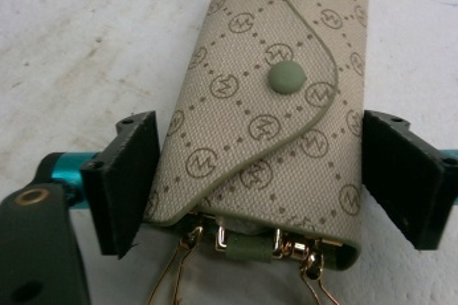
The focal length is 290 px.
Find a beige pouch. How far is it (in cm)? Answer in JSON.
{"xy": [260, 167], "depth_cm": 7.7}
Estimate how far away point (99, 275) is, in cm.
8.8
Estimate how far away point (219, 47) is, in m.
0.092
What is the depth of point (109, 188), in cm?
6.3
